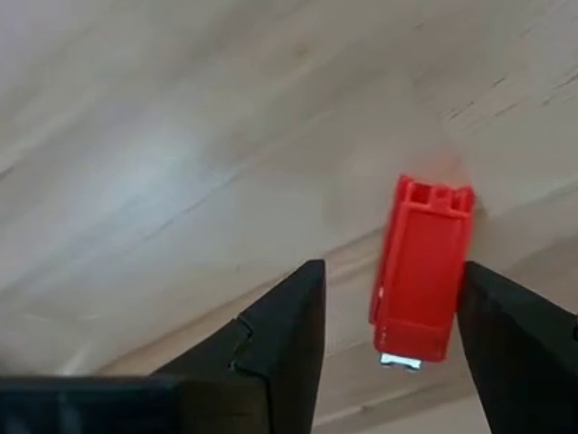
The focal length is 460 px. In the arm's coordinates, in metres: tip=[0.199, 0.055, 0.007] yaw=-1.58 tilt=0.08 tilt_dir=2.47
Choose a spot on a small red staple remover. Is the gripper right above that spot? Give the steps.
Small red staple remover: pixel (427, 234)
Spot straight below the gripper: (390, 288)
Gap right in the picture ≈ 0.008 m
Gap up in the picture ≈ 0.015 m
Picture right, in the arm's axes = (cos(yaw), sin(yaw)) = (cos(-1.58), sin(-1.58)) = (-0.009, -1.000)
Picture up, in the arm's axes = (-sin(yaw), cos(yaw)) = (1.000, -0.009)
Move = gap right × picture right + gap up × picture up = 0.008 × (-0.009, -1.000) + 0.015 × (1.000, -0.009) = (0.015, -0.008) m
Goal = tip + move = (0.199, 0.055) + (0.015, -0.008) = (0.214, 0.047) m
Distance to move = √(0.015² + (-0.008)²) = 0.017 m
Lined up (within 0.02 m)? 0.017 < 0.02, so yes
